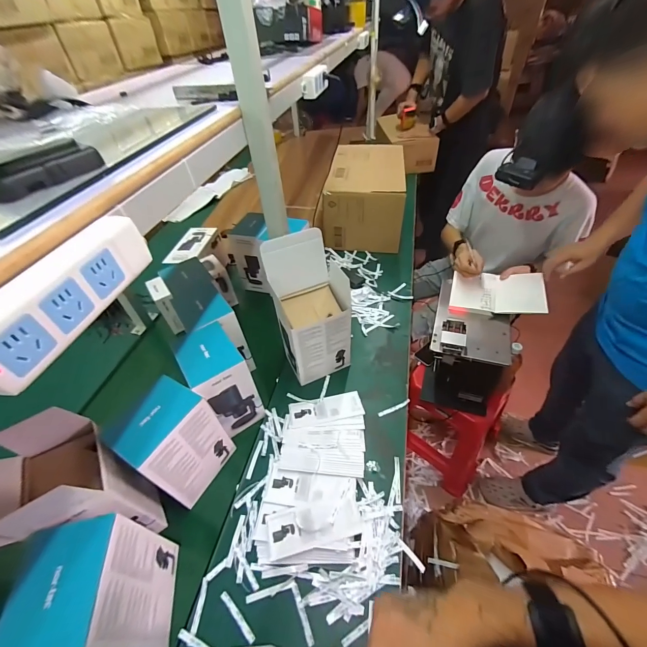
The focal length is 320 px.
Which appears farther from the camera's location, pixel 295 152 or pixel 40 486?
pixel 295 152

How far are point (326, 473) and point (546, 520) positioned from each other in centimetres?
116.5

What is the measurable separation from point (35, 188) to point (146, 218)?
132.3 centimetres

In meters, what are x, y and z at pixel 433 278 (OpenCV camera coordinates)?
(0.500, -0.203, 1.446)

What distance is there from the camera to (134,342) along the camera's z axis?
1.087 m

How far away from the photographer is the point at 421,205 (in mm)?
2453

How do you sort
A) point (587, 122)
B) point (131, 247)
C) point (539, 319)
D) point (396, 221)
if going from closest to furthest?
1. point (131, 247)
2. point (587, 122)
3. point (396, 221)
4. point (539, 319)

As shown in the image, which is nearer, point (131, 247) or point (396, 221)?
point (131, 247)

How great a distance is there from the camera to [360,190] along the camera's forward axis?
114.1 cm

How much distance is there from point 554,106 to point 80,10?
1675mm

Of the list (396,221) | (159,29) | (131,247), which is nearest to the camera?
(131,247)

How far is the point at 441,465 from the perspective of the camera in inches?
52.25

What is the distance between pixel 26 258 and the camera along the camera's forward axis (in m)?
0.250

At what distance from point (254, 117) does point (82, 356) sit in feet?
3.091

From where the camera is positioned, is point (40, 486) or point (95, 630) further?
point (40, 486)

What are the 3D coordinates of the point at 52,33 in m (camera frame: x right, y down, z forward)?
(-0.966, -1.034, 1.130)

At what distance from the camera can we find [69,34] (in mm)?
1185

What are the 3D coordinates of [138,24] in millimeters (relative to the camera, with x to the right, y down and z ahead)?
(-835, -1352, 1431)

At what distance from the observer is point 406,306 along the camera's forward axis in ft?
3.435

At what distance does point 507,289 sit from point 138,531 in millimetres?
1109

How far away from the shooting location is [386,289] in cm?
112.1

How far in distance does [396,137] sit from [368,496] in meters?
1.763

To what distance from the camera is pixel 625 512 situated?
125.9 centimetres
